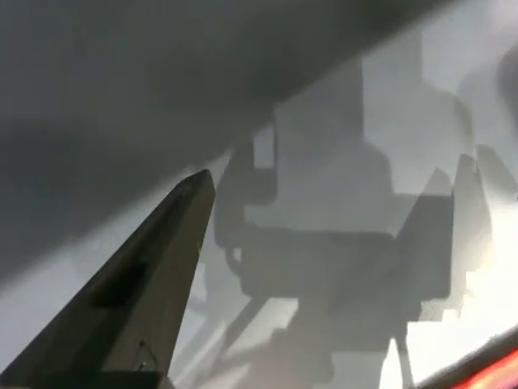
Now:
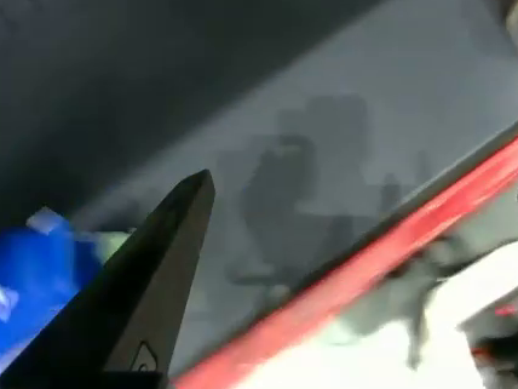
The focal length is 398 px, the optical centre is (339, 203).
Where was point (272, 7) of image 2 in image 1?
[139, 90]
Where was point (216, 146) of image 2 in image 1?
[29, 325]
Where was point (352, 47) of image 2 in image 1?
[262, 176]
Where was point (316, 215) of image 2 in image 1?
out of view
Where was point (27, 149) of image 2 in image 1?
out of view
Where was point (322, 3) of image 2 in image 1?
[220, 88]
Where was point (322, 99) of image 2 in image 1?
[203, 265]
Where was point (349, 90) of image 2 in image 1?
[248, 252]
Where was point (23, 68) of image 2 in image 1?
out of view
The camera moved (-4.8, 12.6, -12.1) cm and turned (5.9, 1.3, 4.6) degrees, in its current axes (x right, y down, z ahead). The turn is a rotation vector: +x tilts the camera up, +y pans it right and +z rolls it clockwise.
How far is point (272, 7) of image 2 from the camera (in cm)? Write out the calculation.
Match in image 1: (139, 90)
Lens distortion: small
Without the rotation = (139, 90) rotated by (-5.9, -1.3, -4.6) degrees = (125, 149)
Disparity in x = 125 − 272 = -147 px
Pixels from centre = 125 − 339 = -214 px
Depth = (focal length × move right − pixels from centre × move ahead) ÷ disparity = (398 × (-4.8) − (-214) × (-12.1)) ÷ (-147) = (-1910.4 − 2589.4) ÷ (-147) = -4499.8 ÷ (-147) = 30.6 cm
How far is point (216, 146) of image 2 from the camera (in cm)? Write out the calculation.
Match in image 1: (29, 325)
Lens distortion: small
Without the rotation = (29, 325) rotated by (-5.9, -1.3, -4.6) degrees = (14, 401)
Disparity in y = 401 − 146 = 255 px
Pixels from centre = 401 − 203 = 198 px
Depth = (focal length × move down − pixels from centre × move ahead) ÷ disparity = (398 × 12.6 − 198 × (-12.1)) ÷ 255 = (5014.8 − (-2395.8)) ÷ 255 = 7410.6 ÷ 255 = 29.1 cm
